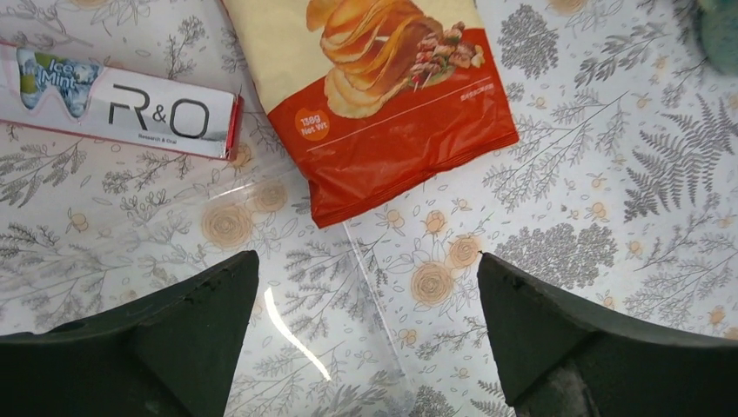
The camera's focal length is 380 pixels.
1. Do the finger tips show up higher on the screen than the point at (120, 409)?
Yes.
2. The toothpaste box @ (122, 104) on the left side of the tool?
Yes
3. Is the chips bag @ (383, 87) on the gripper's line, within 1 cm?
No
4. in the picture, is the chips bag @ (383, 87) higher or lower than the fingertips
In the picture, the chips bag @ (383, 87) appears higher than the fingertips.
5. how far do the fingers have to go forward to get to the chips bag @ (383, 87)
The forward offset of the chips bag @ (383, 87) from the gripper's fingertips along the gripper's axis is 180 mm.
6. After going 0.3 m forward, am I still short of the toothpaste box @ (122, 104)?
No
